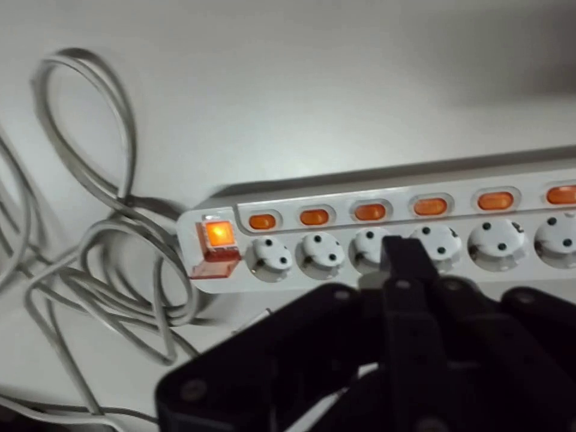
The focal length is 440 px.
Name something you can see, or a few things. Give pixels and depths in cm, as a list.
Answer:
- square main switch (218, 233): 36.0 cm

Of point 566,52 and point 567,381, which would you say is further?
point 566,52

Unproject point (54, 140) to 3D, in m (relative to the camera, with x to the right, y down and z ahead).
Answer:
(-0.210, -0.069, 0.420)

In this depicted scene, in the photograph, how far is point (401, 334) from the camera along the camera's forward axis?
0.095 m

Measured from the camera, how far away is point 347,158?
1.119 feet

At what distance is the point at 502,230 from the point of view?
290 millimetres

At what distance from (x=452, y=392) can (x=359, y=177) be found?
27.6 cm

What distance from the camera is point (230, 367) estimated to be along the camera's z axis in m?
0.093

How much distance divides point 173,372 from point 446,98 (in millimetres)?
277

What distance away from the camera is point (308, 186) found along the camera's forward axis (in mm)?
359

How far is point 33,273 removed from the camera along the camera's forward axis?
1.592 feet

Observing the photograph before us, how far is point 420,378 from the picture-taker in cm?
8.0

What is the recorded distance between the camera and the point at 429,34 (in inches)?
11.66

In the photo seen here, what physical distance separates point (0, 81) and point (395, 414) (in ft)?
1.555

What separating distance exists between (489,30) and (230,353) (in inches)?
11.11

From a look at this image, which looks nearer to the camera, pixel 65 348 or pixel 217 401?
pixel 217 401

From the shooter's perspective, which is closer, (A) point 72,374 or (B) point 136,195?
(B) point 136,195

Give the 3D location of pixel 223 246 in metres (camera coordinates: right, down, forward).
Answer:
(-0.052, 0.025, 0.363)
